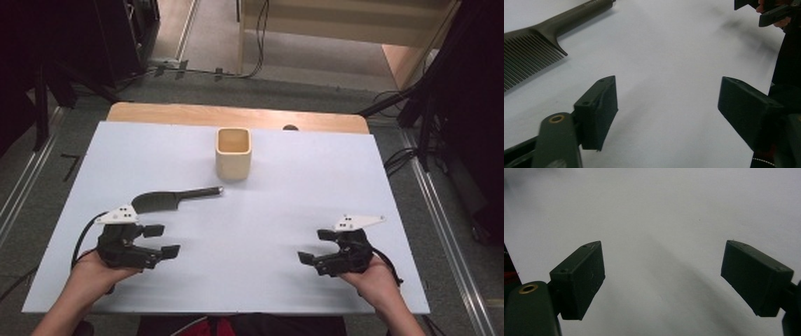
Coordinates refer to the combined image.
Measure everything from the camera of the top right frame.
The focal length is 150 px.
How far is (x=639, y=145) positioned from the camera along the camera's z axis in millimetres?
139

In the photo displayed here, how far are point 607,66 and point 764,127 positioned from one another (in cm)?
15.0

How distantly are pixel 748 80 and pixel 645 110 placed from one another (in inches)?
8.01

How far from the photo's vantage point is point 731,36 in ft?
1.07

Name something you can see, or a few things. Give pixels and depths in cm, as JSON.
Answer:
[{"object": "comb", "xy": [536, 42], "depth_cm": 14.9}]

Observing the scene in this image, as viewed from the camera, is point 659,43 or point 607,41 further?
point 659,43

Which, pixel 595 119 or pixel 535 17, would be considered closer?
pixel 595 119

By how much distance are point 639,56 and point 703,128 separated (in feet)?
0.39

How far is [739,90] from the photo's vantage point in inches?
3.37

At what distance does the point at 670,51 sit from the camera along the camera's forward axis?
22.5 centimetres

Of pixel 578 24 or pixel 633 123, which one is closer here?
pixel 633 123

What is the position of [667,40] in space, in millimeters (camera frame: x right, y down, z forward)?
(23, -68, 237)

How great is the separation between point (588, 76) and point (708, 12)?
1.037ft

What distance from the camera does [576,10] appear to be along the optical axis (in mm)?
177

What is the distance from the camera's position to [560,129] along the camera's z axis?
61 millimetres

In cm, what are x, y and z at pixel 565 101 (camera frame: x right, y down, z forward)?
(-7.9, 1.5, 13.6)

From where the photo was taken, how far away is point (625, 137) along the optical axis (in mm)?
138

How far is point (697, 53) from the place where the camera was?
0.25 metres
